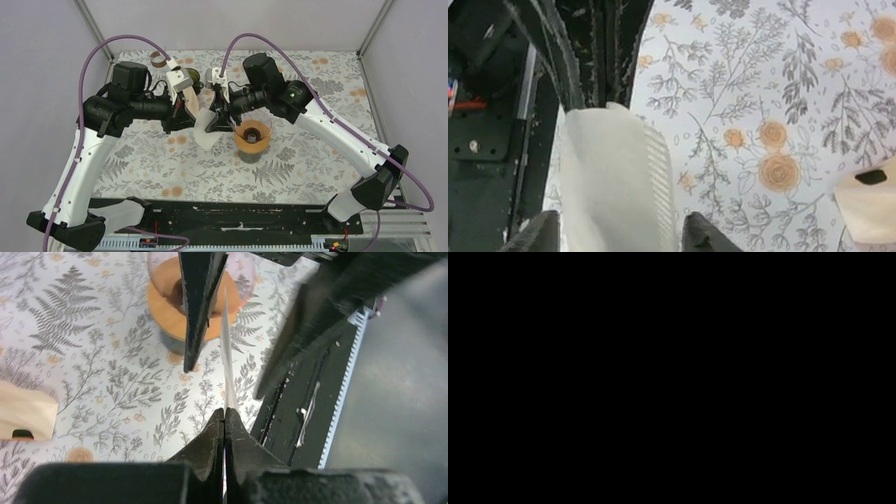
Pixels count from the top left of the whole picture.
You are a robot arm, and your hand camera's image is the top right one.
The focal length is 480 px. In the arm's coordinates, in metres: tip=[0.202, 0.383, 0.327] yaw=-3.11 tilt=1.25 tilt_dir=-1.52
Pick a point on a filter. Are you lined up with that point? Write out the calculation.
Filter: at (616, 203)
Where the gripper would land if lowered straight down: (620, 223)
Gap right in the image ≈ 0.000 m
Gap up in the image ≈ 0.002 m
Image right, in the arm's axes = (cos(yaw), sin(yaw)) = (cos(-3.11), sin(-3.11)) = (-1.000, -0.032)
Image up, in the arm's axes = (-sin(yaw), cos(yaw)) = (0.032, -1.000)
Move = gap right × image right + gap up × image up = 0.000 × (-1.000, -0.032) + 0.002 × (0.032, -1.000) = (0.000, -0.002) m
Goal = tip + move = (0.202, 0.383) + (0.000, -0.002) = (0.202, 0.381) m
Length of the move = √(0.000² + (-0.002)²) = 0.002 m
Lined up (within 0.02 m)? 0.002 < 0.02, so yes
